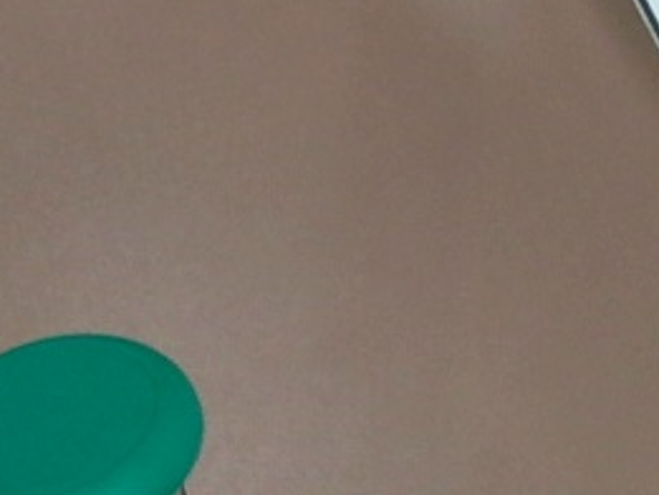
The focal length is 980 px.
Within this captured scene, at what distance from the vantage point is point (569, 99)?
1.515 ft

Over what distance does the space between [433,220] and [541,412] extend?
106 millimetres

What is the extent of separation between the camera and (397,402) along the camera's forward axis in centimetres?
43.8

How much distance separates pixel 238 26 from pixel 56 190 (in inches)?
3.92

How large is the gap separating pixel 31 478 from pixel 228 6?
301mm

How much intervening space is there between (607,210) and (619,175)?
1.8 cm

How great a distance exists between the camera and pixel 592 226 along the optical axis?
473 mm

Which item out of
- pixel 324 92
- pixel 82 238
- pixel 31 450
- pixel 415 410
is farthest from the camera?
pixel 415 410

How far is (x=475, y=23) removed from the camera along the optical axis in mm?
439

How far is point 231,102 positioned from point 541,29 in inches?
5.98

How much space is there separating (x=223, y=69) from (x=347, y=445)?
6.64 inches

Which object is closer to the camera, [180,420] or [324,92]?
[180,420]

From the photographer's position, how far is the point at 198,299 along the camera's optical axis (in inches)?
15.58

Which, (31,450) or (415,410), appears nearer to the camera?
(31,450)

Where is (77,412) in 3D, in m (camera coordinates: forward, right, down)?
(0.127, -0.033, 0.022)

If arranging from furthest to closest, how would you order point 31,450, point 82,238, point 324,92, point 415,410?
point 415,410
point 324,92
point 82,238
point 31,450

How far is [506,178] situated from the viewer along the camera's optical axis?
1.480 feet

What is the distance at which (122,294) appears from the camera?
15.05 inches

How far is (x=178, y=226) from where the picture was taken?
389mm

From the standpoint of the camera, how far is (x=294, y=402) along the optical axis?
417mm

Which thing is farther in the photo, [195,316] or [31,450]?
[195,316]

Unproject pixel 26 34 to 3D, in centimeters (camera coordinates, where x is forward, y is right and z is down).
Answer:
(35.8, -11.5, -8.1)

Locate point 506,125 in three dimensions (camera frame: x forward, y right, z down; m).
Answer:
(0.449, 0.077, -0.055)
